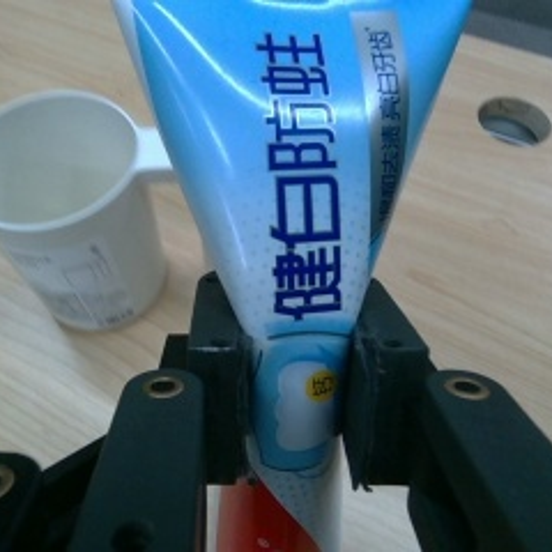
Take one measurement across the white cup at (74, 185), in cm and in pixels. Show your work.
Real size: about 11.1 cm
Endpoints: (6, 103), (160, 290)
Size in pixels = sqrt((160 - 6)^2 + (290 - 103)^2) = 242 px
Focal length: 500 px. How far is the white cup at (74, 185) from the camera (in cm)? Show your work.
Depth = focal length * real size / size in pixels = 500 * 11.1 / 242 = 22.9 cm
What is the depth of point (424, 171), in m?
0.323
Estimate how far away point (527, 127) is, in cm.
35.3
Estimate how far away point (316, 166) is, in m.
0.074
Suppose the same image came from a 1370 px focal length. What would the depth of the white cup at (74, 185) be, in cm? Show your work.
Depth = focal length * real size / size in pixels = 1370 * 11.1 / 242 = 62.8 cm
